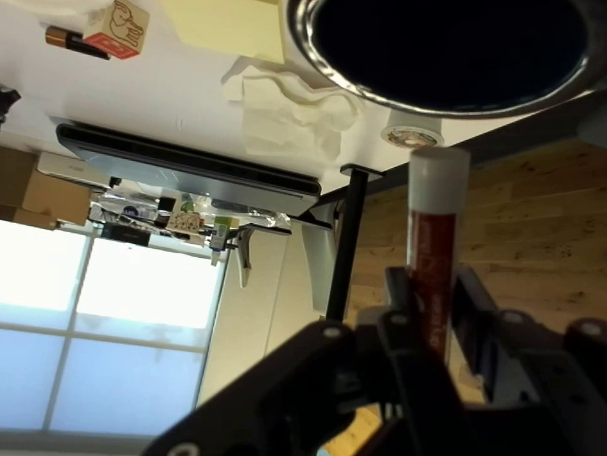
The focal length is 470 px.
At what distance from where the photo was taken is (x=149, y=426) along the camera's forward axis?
12.826ft

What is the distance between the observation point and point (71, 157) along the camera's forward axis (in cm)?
111.5

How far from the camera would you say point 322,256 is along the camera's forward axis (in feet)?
5.980

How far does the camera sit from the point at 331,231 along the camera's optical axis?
1.664 meters

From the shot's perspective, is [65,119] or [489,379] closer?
[489,379]

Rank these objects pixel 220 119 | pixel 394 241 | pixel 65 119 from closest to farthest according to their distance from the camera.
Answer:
pixel 220 119, pixel 65 119, pixel 394 241

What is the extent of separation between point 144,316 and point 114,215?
1.960 meters

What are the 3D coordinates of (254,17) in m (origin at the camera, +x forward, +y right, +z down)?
(0.311, -0.031, -0.136)

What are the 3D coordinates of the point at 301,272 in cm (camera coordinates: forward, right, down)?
(425.8, -1.1, 40.0)

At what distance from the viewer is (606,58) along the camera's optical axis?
12.8 centimetres

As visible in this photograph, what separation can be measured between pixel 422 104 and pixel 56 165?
110.6 cm

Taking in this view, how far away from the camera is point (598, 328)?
109mm

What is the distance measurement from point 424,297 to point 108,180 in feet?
3.659

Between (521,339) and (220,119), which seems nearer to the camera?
(521,339)

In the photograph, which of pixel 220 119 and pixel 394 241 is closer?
pixel 220 119

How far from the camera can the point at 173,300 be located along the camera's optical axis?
3.956 metres

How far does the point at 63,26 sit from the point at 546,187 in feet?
6.784

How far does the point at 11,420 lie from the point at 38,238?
1.321 meters

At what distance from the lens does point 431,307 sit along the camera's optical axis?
5.79 inches

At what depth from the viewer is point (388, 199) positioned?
10.486ft

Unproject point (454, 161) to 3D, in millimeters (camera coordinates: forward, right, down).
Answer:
(135, 44, -19)

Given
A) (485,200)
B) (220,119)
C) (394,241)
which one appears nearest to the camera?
(220,119)

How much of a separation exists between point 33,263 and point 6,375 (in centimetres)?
82.2
